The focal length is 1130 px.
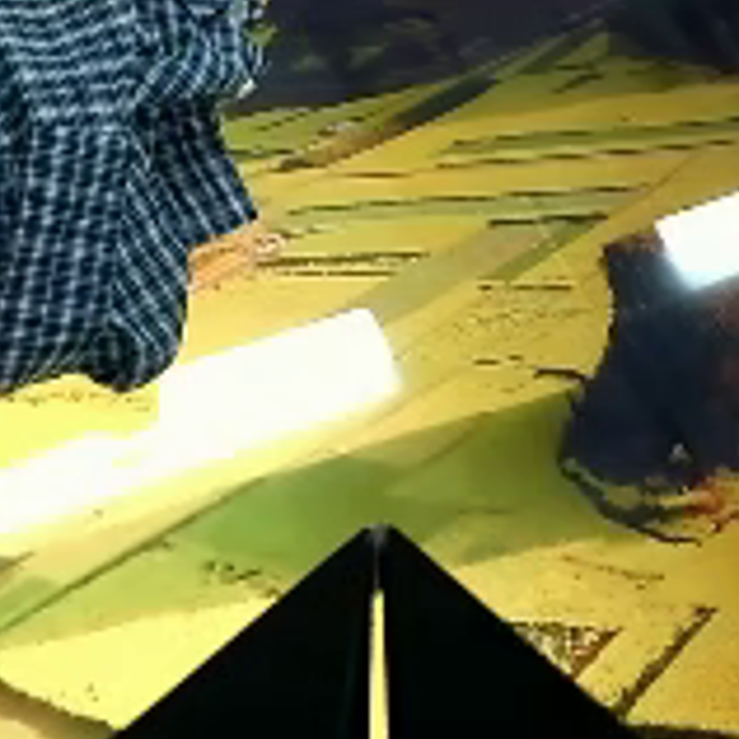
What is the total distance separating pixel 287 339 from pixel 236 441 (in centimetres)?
6.7

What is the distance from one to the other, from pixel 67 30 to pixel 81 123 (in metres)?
0.04

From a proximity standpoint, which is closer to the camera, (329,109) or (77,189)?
(77,189)

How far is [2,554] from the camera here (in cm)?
50.3

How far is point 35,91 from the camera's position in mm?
456

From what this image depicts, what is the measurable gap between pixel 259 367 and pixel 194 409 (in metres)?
0.04

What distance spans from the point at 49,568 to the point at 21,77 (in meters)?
0.21

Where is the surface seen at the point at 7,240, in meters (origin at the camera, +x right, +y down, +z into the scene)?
(-0.150, -0.053, 0.464)

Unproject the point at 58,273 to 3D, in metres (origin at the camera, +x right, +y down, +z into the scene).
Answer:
(-0.142, -0.044, 0.511)

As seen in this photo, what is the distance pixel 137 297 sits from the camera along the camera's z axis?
0.55 m

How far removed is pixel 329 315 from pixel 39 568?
0.20m

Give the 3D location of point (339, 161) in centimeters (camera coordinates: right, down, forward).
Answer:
(-1.8, -12.0, 65.4)

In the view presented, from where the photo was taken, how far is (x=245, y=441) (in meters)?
0.56

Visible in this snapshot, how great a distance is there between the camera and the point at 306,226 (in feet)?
2.06

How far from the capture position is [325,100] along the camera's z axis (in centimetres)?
67.0

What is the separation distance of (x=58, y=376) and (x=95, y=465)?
4.8 centimetres

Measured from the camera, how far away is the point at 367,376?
0.59m

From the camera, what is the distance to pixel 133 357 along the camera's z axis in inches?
21.67

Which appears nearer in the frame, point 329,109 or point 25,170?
point 25,170

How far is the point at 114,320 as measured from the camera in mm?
537
